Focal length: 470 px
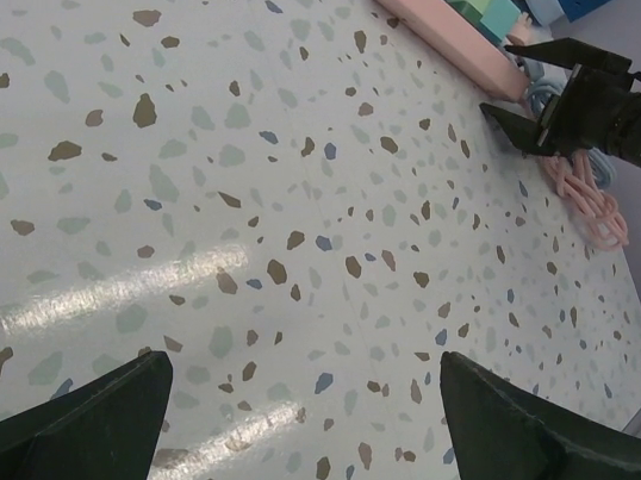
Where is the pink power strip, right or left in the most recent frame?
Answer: Right
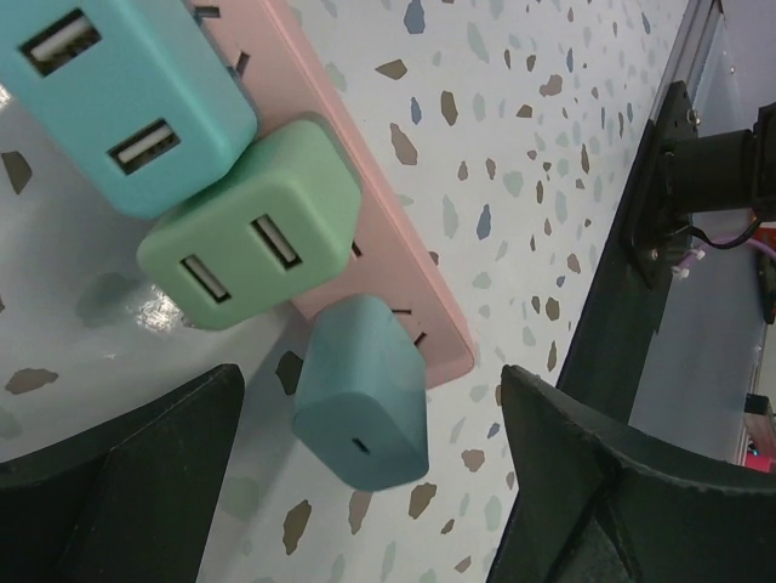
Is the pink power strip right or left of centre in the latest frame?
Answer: Left
